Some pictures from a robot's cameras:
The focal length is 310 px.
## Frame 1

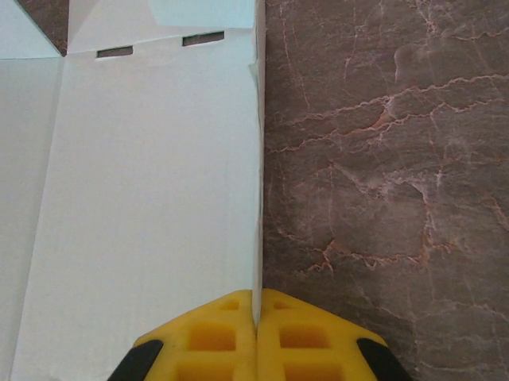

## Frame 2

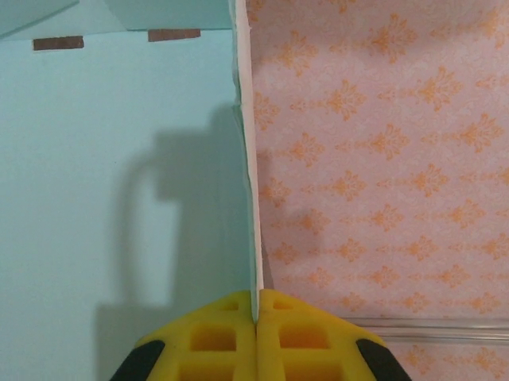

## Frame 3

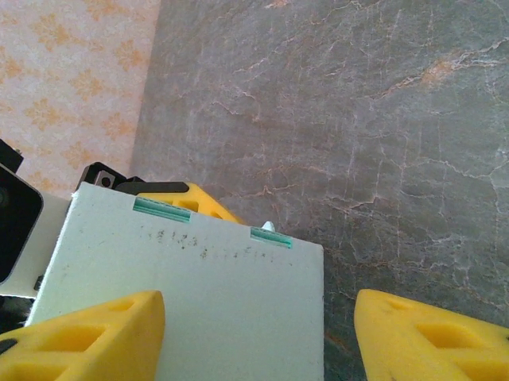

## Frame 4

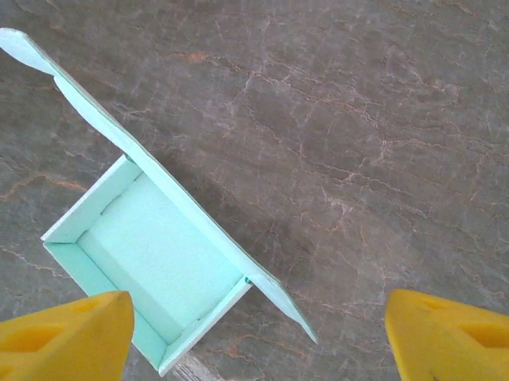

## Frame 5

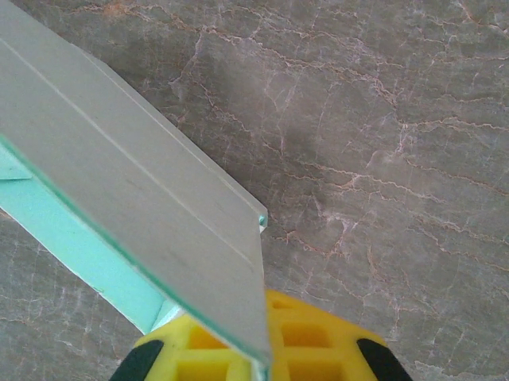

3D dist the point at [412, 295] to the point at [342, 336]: 17.9 cm
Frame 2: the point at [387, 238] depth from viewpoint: 55.6 cm
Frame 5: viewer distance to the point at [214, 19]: 20.2 cm
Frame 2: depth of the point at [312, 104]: 45.3 cm
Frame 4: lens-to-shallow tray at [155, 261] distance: 29.1 cm
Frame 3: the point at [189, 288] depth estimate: 10.4 cm
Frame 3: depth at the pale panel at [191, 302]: 10.3 cm
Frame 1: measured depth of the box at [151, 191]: 12.6 cm
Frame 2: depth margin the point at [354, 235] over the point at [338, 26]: 16.8 cm
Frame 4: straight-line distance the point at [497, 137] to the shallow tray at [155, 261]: 34.3 cm
